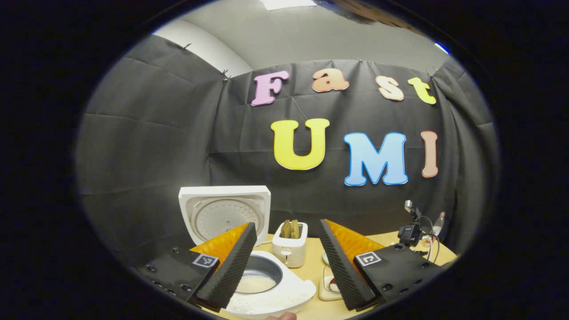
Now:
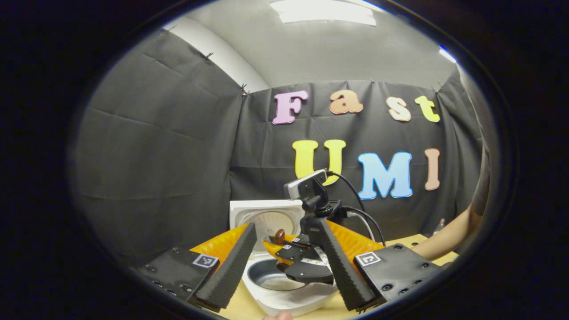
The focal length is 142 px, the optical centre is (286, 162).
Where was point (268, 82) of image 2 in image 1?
[253, 66]
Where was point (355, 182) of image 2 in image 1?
[341, 165]
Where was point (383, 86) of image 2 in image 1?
[372, 65]
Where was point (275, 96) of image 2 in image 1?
[255, 78]
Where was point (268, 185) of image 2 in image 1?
[247, 170]
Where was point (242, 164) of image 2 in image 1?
[220, 150]
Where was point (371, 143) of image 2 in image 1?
[359, 123]
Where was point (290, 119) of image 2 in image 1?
[269, 99]
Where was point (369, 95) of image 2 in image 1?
[356, 73]
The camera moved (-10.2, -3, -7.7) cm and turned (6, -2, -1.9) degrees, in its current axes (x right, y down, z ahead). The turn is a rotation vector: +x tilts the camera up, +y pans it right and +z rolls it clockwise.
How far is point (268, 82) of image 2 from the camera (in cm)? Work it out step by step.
Same point in image 1: (253, 66)
Lens distortion: too large to triangulate
Estimated depth ≈ 243.3 cm
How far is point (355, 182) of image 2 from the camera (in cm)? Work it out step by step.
Same point in image 1: (341, 165)
Lens distortion: too large to triangulate
Estimated depth ≈ 79.2 cm
